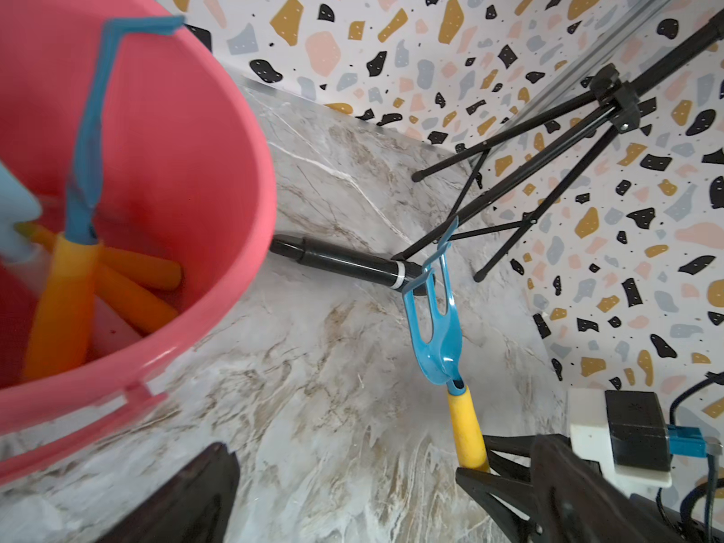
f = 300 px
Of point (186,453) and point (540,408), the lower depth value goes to point (186,453).
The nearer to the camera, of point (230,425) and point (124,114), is point (124,114).
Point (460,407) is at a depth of 21.4 centimetres.
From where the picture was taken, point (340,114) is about 54.2 centimetres away.
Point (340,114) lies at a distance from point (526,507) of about 55.6 centimetres.
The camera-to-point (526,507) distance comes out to 20.6 centimetres.
